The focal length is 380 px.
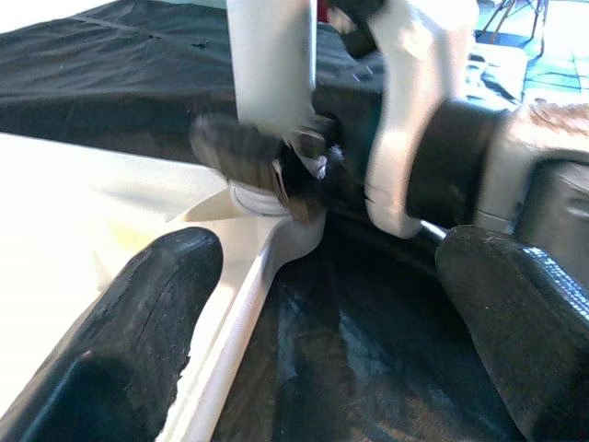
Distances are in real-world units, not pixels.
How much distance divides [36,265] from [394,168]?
0.168m

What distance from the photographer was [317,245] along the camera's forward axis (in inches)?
7.51

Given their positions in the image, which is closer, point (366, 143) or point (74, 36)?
point (366, 143)

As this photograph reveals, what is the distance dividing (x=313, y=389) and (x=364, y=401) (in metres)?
0.019

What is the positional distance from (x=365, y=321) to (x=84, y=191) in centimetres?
16.2

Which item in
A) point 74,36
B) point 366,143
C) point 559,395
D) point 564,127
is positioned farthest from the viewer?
point 74,36

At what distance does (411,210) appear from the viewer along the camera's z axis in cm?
11.3

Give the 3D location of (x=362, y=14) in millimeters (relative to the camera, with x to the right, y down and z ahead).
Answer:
(17, -55, 100)

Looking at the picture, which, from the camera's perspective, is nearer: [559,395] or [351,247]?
[559,395]

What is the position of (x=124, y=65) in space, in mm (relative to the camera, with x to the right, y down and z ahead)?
(-167, -146, 358)

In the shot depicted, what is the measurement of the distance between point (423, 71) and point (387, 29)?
0.046ft

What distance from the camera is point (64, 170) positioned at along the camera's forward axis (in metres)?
0.208

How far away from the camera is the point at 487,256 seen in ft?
0.257

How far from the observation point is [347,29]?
0.354 ft

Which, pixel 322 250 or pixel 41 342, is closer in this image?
pixel 41 342

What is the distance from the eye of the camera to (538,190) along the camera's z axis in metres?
0.092

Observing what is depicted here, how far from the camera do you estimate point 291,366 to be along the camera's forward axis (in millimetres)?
147

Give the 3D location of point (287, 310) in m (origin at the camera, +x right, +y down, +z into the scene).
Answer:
(-0.005, 0.041, 0.166)

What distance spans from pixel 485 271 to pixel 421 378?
80 mm

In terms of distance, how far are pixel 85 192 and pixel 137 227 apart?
4.3 cm

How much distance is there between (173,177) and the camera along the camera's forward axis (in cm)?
20.3

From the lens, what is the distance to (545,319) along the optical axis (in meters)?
0.062

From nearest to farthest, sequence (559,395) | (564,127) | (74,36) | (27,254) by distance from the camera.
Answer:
(559,395) → (564,127) → (27,254) → (74,36)
